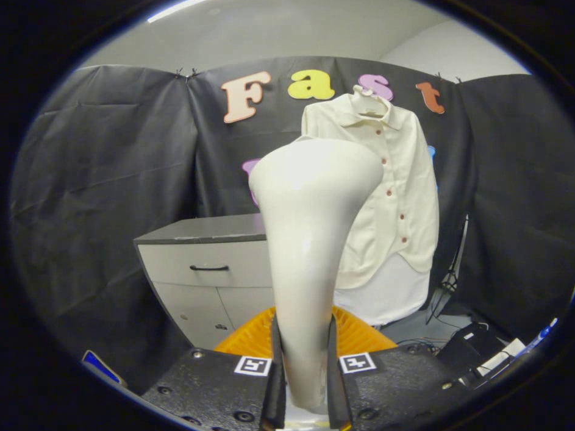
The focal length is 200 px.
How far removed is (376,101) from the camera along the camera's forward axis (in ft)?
1.60

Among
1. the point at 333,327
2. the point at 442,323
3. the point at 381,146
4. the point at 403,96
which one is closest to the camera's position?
the point at 333,327

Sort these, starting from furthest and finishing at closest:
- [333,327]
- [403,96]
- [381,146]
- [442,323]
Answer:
[442,323]
[403,96]
[381,146]
[333,327]

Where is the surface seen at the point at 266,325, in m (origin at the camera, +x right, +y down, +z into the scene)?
(-0.014, 0.076, 0.104)

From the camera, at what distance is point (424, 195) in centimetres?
49.5

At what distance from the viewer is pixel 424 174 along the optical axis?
0.49 m

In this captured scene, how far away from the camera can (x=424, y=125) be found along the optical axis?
2.549 feet

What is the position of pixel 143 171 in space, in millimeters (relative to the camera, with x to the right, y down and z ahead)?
(-569, -202, 616)

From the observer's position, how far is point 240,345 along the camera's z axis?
0.268ft

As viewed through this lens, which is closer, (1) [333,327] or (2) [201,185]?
(1) [333,327]

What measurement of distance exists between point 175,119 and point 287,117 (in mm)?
544

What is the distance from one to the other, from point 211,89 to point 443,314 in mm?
2451

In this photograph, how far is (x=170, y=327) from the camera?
642 mm

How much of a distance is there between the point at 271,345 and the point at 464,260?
58.46 inches

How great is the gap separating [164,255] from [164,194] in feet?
1.15

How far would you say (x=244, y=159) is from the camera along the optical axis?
903mm

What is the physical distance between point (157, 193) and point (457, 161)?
4.860 ft

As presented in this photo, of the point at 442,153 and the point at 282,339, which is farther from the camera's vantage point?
the point at 442,153

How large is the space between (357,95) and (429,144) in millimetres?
613

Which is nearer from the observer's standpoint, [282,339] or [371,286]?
[282,339]

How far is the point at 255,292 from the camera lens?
487 mm

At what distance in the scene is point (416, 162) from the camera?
485mm

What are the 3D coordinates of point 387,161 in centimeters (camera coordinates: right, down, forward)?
(27.1, -17.5, 48.2)
